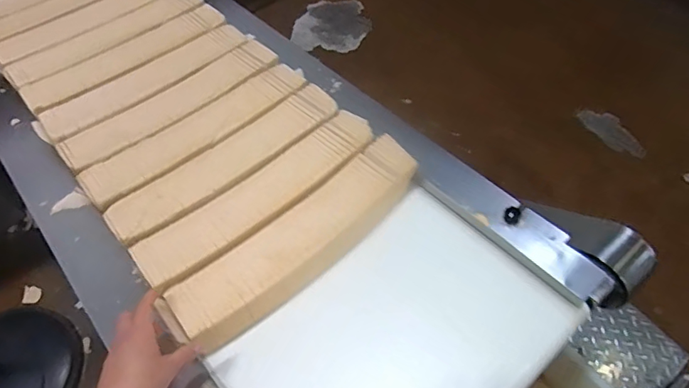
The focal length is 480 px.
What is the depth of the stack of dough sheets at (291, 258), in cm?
66.4
